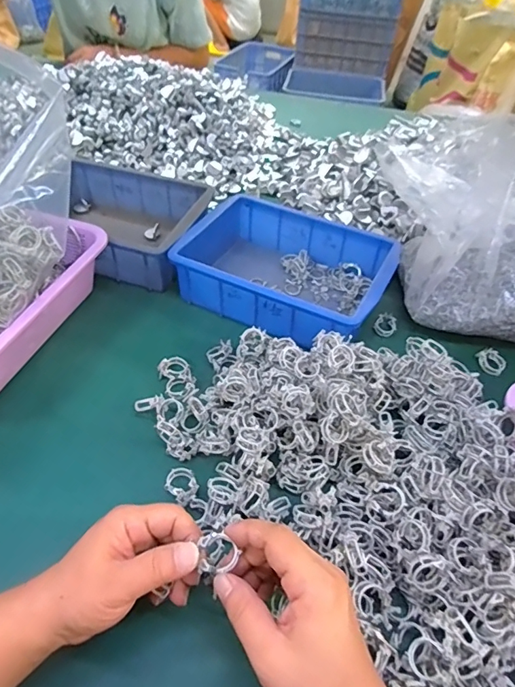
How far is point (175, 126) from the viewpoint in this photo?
80.8 cm

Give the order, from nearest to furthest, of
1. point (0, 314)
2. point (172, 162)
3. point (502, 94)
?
point (0, 314)
point (172, 162)
point (502, 94)

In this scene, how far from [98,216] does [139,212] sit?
68 millimetres

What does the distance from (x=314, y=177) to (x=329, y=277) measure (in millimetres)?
233

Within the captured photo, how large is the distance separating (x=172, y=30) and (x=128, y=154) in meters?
0.522

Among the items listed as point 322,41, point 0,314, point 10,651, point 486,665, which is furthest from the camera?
point 322,41

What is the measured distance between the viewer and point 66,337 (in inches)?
21.01

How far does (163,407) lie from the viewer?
45.7 centimetres

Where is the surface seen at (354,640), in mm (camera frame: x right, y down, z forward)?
(53, 162, 252)

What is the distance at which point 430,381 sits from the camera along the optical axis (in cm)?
44.6

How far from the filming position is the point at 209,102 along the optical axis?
32.57 inches

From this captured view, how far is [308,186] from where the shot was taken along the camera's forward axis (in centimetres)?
75.0

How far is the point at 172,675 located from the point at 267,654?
0.363 feet

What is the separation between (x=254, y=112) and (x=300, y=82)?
1.823 meters

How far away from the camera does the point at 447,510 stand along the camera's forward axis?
0.351 m

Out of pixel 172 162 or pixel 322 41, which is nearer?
pixel 172 162

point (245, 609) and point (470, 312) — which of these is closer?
point (245, 609)

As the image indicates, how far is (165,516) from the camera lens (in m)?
0.316

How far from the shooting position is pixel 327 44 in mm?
2376

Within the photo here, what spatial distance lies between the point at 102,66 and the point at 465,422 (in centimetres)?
86.1

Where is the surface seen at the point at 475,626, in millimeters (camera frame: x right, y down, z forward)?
(153, 198, 323)

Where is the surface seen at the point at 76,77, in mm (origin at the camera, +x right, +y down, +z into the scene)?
(-321, -472, 819)

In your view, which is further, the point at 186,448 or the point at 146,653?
the point at 186,448
